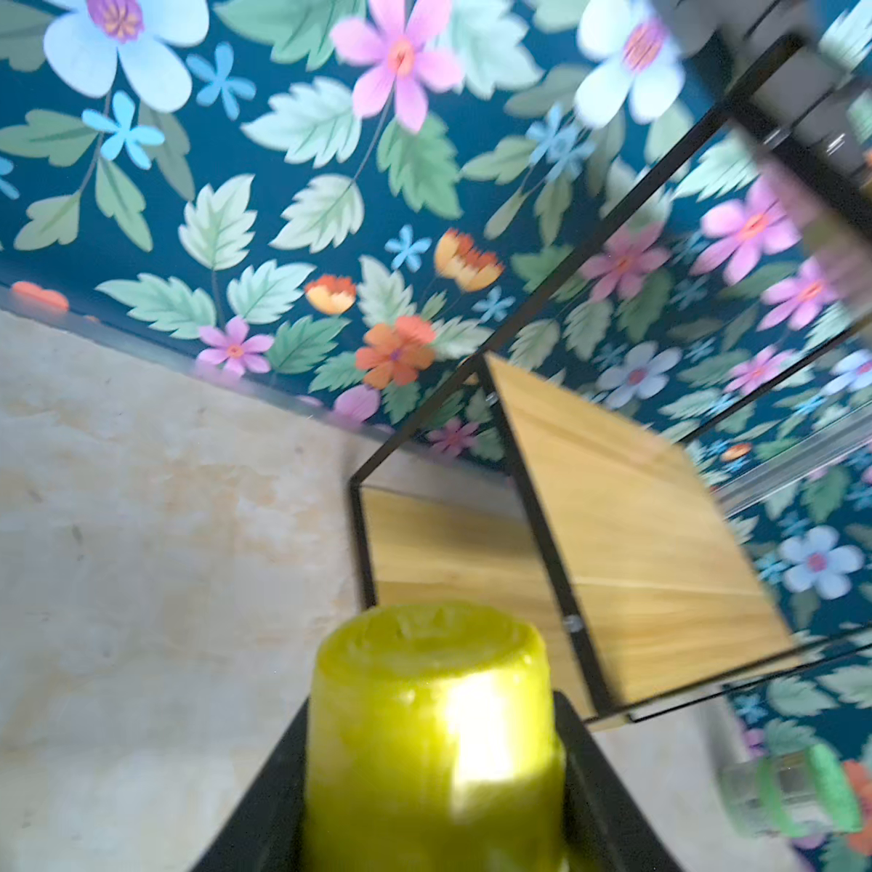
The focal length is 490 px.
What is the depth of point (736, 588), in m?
0.378
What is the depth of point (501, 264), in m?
0.405
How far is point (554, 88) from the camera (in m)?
0.315
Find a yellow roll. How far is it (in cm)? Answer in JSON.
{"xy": [433, 724], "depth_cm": 6.5}
